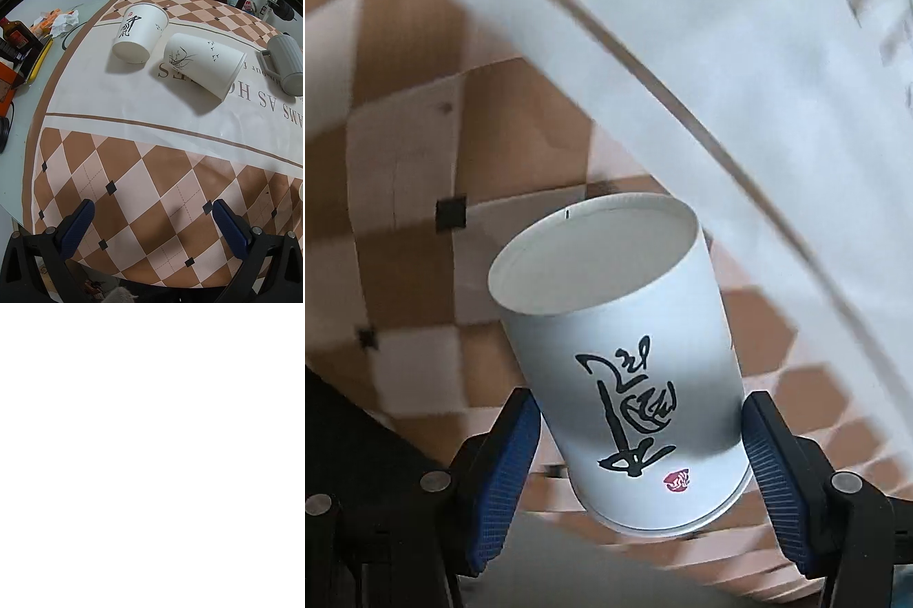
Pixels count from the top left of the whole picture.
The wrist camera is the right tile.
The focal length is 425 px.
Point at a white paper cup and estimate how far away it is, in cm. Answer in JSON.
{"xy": [625, 372], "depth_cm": 9.1}
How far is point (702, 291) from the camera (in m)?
0.10
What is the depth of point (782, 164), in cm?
16.0
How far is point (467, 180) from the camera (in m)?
0.16
